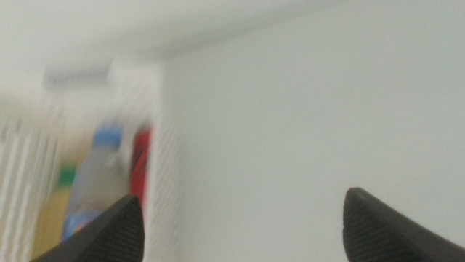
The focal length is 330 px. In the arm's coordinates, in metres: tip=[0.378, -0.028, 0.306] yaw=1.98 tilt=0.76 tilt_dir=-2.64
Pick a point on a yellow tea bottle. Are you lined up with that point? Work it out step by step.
Yellow tea bottle: at (49, 214)
Going straight down, the gripper lands at: (265, 246)
Offset right in the image ≈ -0.256 m
Offset up in the image ≈ 0.046 m
Image right, in the arm's axes = (cos(yaw), sin(yaw)) = (cos(1.98), sin(1.98)) = (-0.398, 0.917)
Image up, in the arm's axes = (-sin(yaw), cos(yaw)) = (-0.917, -0.398)
Move = offset right × image right + offset up × image up = -0.256 × (-0.398, 0.917) + 0.046 × (-0.917, -0.398) = (0.060, -0.253) m
Goal = tip + move = (0.378, -0.028) + (0.060, -0.253) = (0.438, -0.281) m
Length of the move = √(0.060² + (-0.253)²) = 0.260 m
Lined up (within 0.02 m)? 0.260 ≥ 0.02, so no
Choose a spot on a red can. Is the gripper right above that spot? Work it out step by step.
Red can: at (142, 164)
Going straight down, the gripper lands at: (265, 246)
Offset right in the image ≈ -0.150 m
Offset up in the image ≈ 0.103 m
Image right, in the arm's axes = (cos(yaw), sin(yaw)) = (cos(1.98), sin(1.98)) = (-0.398, 0.917)
Image up, in the arm's axes = (-sin(yaw), cos(yaw)) = (-0.917, -0.398)
Move = offset right × image right + offset up × image up = -0.150 × (-0.398, 0.917) + 0.103 × (-0.917, -0.398) = (-0.035, -0.179) m
Goal = tip + move = (0.378, -0.028) + (-0.035, -0.179) = (0.343, -0.207) m
Length of the move = √((-0.035)² + (-0.179)²) = 0.182 m
Lined up (within 0.02 m)? 0.182 ≥ 0.02, so no
